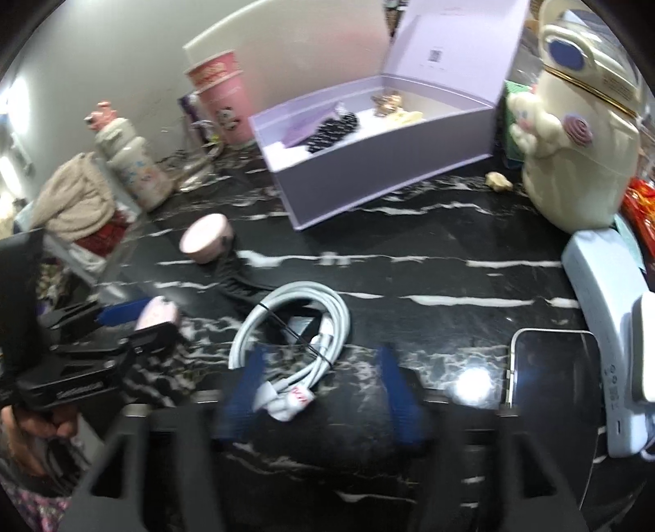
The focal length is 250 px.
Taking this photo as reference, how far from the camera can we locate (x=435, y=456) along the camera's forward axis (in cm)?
5.1

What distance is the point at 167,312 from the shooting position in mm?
178

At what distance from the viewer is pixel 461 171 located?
0.198 meters

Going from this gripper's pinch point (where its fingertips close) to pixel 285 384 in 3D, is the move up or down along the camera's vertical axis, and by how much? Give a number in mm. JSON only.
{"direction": "down", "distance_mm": 23}

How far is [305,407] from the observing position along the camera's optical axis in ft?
0.410

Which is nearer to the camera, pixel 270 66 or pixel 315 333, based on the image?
pixel 315 333

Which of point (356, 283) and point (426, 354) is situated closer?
point (426, 354)

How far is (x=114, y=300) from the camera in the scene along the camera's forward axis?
0.810ft

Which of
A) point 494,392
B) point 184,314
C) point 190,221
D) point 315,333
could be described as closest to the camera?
point 494,392

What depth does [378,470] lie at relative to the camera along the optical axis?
95mm

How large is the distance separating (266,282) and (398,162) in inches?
5.64

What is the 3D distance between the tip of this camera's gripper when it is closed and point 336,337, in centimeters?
1.1

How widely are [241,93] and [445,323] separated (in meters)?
0.416

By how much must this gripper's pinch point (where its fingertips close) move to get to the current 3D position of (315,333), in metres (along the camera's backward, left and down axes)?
(-0.021, 0.006, -0.004)

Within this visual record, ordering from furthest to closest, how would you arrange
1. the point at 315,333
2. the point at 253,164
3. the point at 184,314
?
the point at 253,164
the point at 184,314
the point at 315,333

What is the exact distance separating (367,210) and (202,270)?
0.158 meters

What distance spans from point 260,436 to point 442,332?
11.8cm

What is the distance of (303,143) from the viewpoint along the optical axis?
30.4 cm

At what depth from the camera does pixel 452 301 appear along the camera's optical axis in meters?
0.136

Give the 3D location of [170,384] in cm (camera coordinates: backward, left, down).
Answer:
(-15.5, 11.6, 8.0)

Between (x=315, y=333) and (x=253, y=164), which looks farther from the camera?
(x=253, y=164)

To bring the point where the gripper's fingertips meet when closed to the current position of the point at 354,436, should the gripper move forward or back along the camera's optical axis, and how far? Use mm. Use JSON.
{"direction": "back", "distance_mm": 20}

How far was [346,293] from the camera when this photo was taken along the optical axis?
0.524 feet

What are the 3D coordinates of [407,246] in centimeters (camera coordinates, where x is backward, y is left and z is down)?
(-16.8, -5.9, -2.3)

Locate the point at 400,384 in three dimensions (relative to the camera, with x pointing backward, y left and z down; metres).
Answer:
(-0.089, -0.030, 0.041)

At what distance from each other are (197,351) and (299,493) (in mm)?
121

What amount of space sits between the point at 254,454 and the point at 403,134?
240mm
